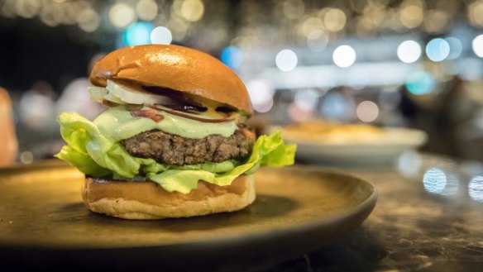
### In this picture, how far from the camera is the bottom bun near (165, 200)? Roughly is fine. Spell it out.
Forty-two centimetres.

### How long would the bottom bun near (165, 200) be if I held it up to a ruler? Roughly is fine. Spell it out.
Ten centimetres.

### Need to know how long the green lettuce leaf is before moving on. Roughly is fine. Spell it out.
Fourteen centimetres.

